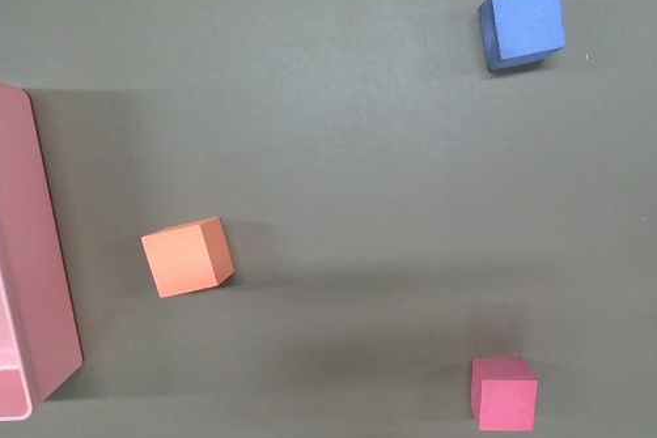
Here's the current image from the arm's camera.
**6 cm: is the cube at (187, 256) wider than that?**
yes

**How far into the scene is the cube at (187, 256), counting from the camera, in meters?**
The cube at (187, 256) sits 0.486 m from the camera.

